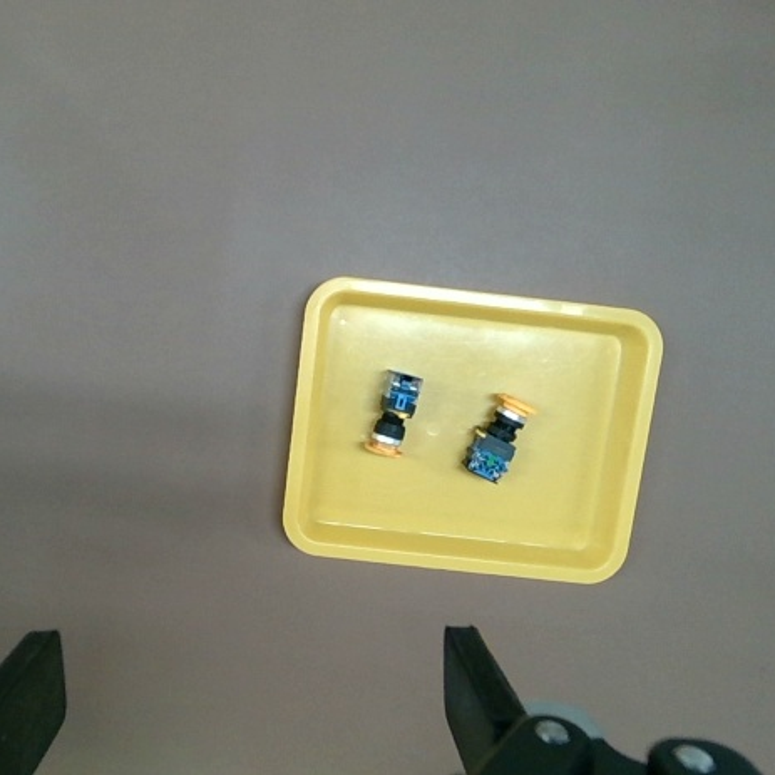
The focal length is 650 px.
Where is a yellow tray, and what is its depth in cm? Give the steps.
Pixel: (581, 360)
Opposite edges: (295, 412), (643, 450)
Apparent size = √((643 − 295)² + (450 − 412)²) = 350 px
Actual size ≈ 33.4 cm
Depth = focal length × actual size ÷ apparent size = 650 × 33.4 ÷ 350 = 62.0 cm
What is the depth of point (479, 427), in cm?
63.4
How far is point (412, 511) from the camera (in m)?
0.644
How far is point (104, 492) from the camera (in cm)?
64.3
